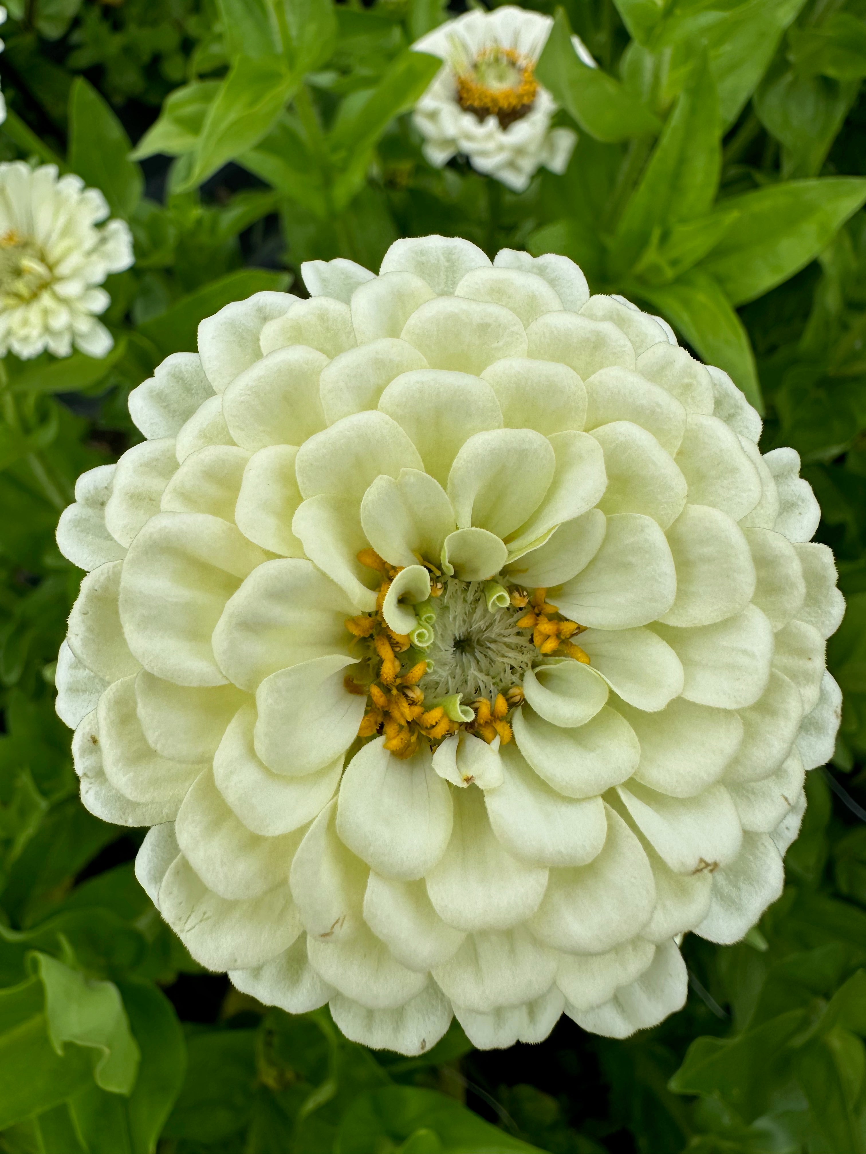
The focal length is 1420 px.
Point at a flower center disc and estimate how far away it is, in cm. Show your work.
Position in the image: (498, 86)
Endpoints: (457, 86), (537, 86)
Size in the image = 537 - 457 = 80 px
True size ≈ 1.9 cm
Depth = focal length · true size / size in the image = 1420 · 1.9 / 80 = 33.7 cm
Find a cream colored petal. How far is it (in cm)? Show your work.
Position in the image: (183, 593)
Endpoints: (162, 676), (199, 515)
Size in the image = √((199 - 162)² + (676 - 515)²) = 165 px
True size ≈ 2.3 cm
Depth = focal length · true size / size in the image = 1420 · 2.3 / 165 = 19.8 cm
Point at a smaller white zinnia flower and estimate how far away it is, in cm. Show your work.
Position in the image: (494, 96)
Endpoints: (476, 13), (515, 191)
Size in the image = √((515 - 476)² + (191 - 13)²) = 182 px
True size ≈ 4.3 cm
Depth = focal length · true size / size in the image = 1420 · 4.3 / 182 = 33.5 cm
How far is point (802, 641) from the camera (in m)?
0.22
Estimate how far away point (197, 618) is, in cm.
20.3
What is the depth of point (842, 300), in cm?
32.5
